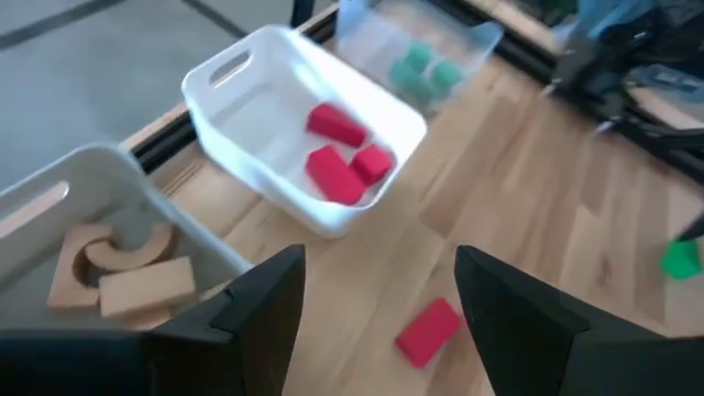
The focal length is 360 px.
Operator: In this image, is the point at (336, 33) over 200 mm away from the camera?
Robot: yes
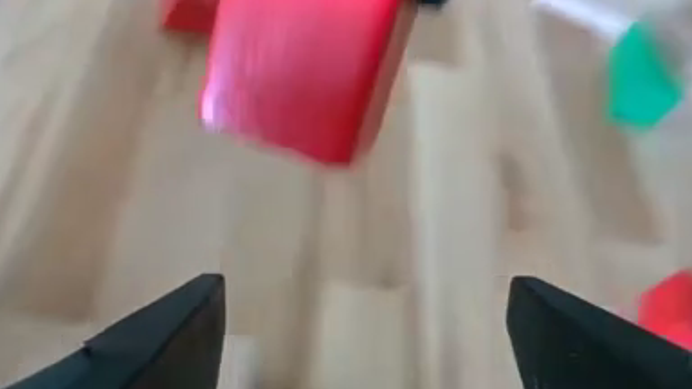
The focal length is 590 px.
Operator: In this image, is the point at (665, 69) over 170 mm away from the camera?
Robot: yes
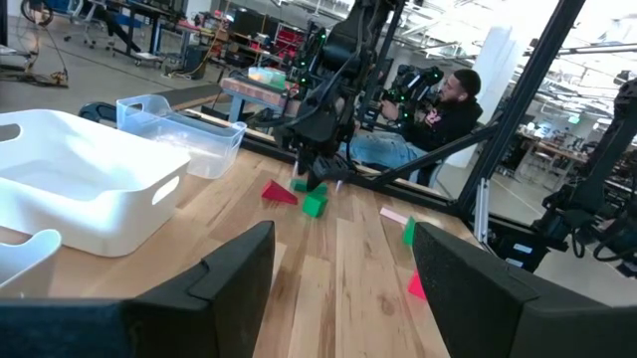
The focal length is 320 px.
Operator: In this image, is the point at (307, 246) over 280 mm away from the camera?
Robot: yes
